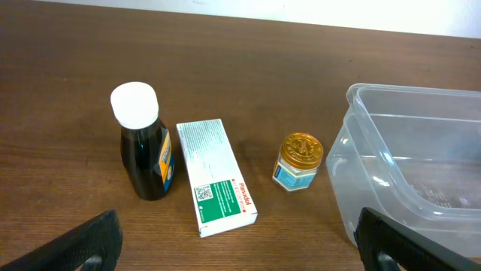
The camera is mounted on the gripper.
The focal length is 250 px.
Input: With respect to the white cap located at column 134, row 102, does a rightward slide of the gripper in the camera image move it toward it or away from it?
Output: away from it
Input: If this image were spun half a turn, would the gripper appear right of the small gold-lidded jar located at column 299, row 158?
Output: yes
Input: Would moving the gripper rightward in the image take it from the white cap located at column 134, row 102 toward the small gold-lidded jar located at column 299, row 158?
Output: yes
